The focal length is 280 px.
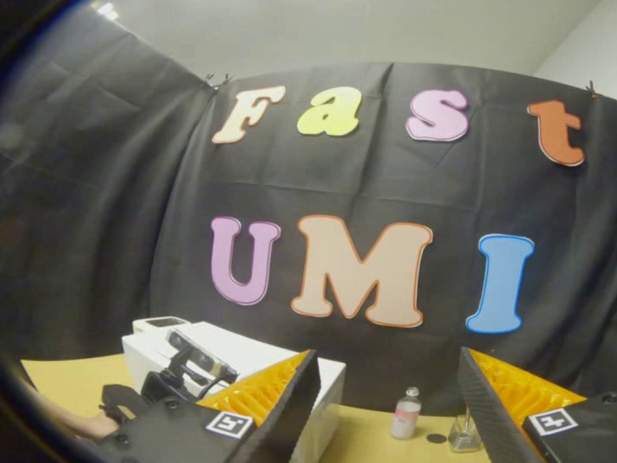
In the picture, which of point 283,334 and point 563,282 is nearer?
point 563,282

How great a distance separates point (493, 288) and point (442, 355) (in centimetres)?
24.3

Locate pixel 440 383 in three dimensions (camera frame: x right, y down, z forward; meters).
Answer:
(0.322, 0.474, 0.577)

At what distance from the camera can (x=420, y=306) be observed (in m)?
0.63

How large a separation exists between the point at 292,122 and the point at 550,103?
0.87 metres

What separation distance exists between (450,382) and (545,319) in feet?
1.07

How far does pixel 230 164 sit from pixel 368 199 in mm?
534

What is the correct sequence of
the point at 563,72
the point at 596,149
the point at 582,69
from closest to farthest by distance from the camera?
1. the point at 596,149
2. the point at 582,69
3. the point at 563,72

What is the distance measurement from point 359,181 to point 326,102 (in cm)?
37.5

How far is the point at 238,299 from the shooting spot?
0.84m

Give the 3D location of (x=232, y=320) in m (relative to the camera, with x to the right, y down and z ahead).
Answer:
(-0.264, 0.316, 0.843)

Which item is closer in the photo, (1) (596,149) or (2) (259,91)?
(1) (596,149)

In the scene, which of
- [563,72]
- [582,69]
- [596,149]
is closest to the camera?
[596,149]

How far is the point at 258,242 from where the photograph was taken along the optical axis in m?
0.84

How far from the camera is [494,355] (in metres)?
0.53

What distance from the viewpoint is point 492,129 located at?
0.61m

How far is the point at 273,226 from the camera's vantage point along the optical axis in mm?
826

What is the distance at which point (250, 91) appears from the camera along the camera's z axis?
1.03 metres

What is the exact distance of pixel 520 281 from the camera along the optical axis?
0.53m

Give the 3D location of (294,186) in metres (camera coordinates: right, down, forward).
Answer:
(-0.045, -0.153, 0.825)

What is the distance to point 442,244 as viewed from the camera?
2.065 ft

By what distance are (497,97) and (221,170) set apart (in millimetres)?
979

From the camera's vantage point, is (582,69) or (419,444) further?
(582,69)
